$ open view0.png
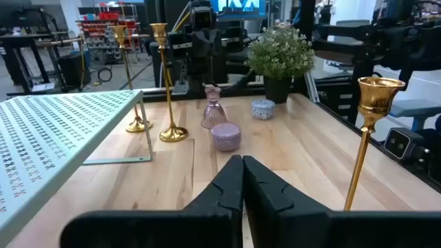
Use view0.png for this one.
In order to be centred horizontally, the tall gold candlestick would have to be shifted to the left.
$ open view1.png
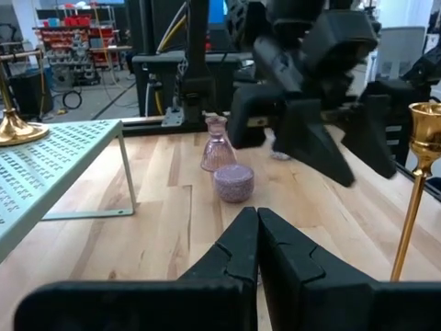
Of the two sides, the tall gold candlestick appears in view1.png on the left.
